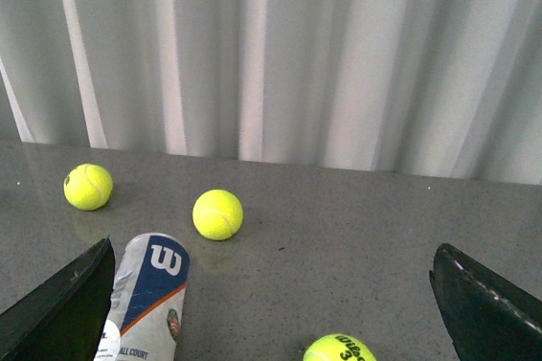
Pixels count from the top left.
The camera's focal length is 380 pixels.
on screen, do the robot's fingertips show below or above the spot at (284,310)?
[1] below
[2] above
[2] above
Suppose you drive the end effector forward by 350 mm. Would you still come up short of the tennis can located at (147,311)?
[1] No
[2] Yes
[1] No
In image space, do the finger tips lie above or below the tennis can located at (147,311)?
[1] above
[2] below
[1] above
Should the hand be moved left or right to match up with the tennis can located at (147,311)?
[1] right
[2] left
[2] left
